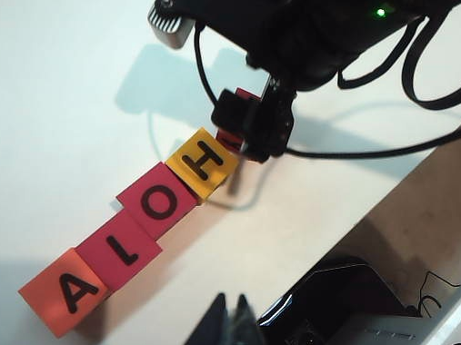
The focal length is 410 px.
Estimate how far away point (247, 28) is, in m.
0.272
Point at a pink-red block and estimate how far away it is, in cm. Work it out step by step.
Position in the image: (120, 248)
Opposite edges: (99, 228), (138, 272)
Size in the image = sqrt((138 - 99)^2 + (272 - 228)^2) = 59 px
Real size ≈ 5.1 cm
Depth = focal length * real size / size in the image = 410 * 5.1 / 59 = 35.4 cm
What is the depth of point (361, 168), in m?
0.479
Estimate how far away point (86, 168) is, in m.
0.418
